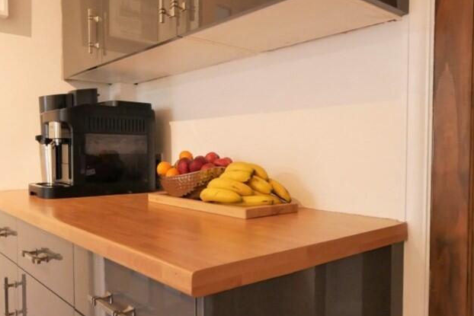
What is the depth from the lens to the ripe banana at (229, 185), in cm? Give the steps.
Edge pixels: (209, 182), (253, 193)
Real size across the line of sight: about 12.5 cm
Apparent size = sqrt((253 - 209)^2 + (193 - 182)^2) = 45 px
Focal length: about 410 px
Depth = focal length * real size / apparent size = 410 * 12.5 / 45 = 113.9 cm
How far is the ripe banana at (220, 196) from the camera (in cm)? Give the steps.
Edge pixels: (200, 193), (242, 198)
Real size across the line of sight: about 11.8 cm
Apparent size = sqrt((242 - 200)^2 + (198 - 193)^2) = 42 px
Depth = focal length * real size / apparent size = 410 * 11.8 / 42 = 115.2 cm
